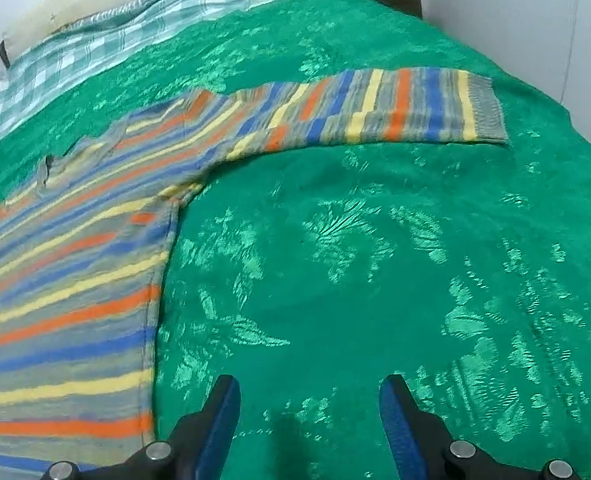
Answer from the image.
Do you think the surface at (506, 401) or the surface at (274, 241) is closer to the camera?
The surface at (506, 401).
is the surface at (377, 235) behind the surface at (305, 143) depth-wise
No.
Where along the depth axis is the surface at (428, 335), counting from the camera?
14.4 cm.
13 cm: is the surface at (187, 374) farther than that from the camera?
Yes.
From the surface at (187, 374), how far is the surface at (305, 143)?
18.2 cm.
